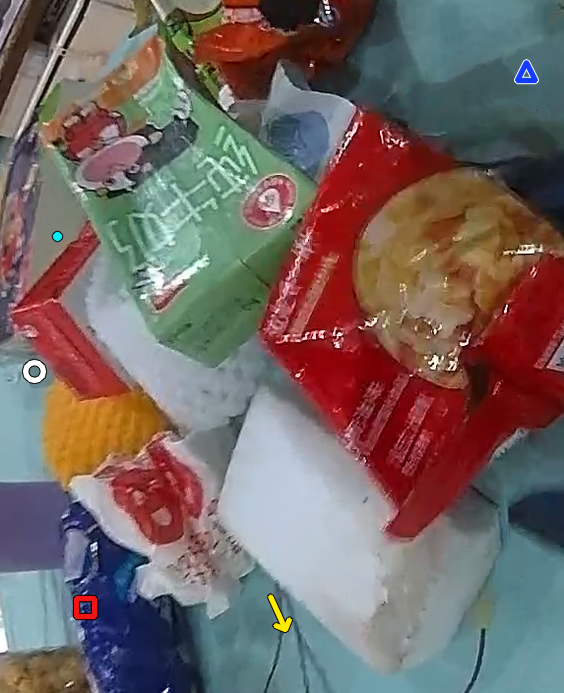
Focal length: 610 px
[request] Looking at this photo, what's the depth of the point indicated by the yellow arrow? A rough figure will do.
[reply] Looks like 9 inches.
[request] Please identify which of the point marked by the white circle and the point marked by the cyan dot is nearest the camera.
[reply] Looks like the point marked by the cyan dot.
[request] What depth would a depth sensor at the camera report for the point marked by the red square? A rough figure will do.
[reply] Close to 10 inches.
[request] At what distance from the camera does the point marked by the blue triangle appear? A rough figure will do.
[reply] Looks like 6 inches.
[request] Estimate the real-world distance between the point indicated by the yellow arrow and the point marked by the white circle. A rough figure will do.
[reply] About 15 inches apart.
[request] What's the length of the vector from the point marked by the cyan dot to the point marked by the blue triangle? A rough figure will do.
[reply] The distance is about 11 inches.
